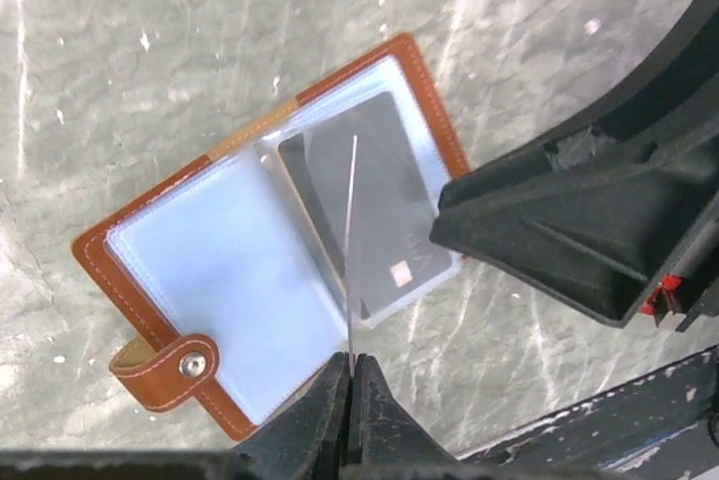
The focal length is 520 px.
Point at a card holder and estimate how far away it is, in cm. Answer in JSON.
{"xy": [218, 263], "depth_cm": 19.2}
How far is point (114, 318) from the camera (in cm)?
20.1
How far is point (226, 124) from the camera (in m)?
0.197
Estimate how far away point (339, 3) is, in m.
0.202
